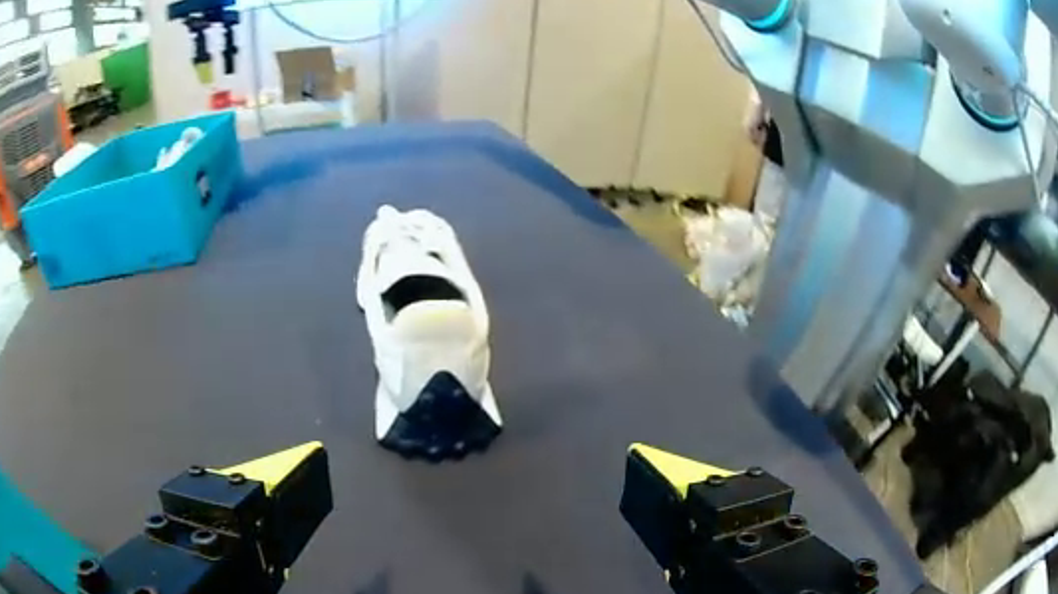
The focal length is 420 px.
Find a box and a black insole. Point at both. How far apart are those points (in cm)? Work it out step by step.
Box: at (145, 207), depth ≈ 39.9 cm
Black insole: at (409, 291), depth ≈ 28.3 cm
Difference across the image ≈ 38.7 cm
Depth difference = 39.9 - 28.3 = 11.6 cm
Distance = √(difference across the image² + depth difference²) = √(38.7² + 11.6²) = 40.4 cm
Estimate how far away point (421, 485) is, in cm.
27.1
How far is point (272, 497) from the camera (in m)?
0.079
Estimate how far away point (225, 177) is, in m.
0.620
